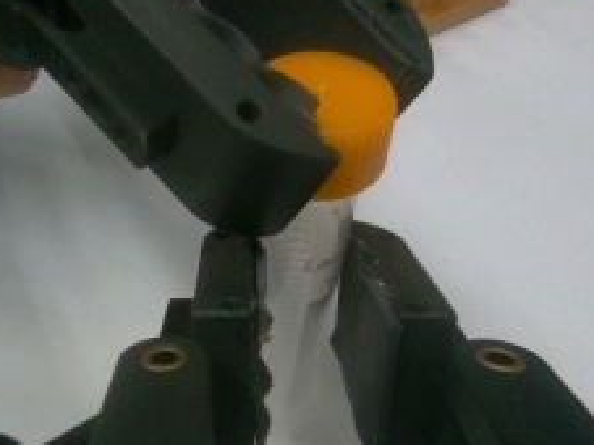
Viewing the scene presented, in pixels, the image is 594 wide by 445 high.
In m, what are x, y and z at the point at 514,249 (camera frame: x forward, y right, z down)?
(0.254, 0.092, 0.012)

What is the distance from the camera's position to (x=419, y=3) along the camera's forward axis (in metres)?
0.338

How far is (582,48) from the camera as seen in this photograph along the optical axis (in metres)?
0.350

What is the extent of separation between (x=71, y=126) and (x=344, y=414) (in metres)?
0.198

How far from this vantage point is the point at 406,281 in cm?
8.4

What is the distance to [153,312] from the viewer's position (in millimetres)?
223

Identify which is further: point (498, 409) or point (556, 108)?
point (556, 108)

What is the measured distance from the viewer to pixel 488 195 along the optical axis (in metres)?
0.273

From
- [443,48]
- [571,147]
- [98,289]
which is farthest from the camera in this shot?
[443,48]

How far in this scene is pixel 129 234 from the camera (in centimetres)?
24.7

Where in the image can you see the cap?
(351, 111)

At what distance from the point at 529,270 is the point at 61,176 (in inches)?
8.50

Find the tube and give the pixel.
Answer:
[312,252]

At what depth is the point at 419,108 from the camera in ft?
1.020

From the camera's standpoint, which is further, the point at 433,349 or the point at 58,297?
the point at 58,297

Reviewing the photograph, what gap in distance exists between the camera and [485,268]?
0.810 feet

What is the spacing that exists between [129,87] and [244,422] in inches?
2.02

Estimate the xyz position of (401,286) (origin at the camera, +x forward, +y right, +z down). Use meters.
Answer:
(0.082, 0.015, 0.009)
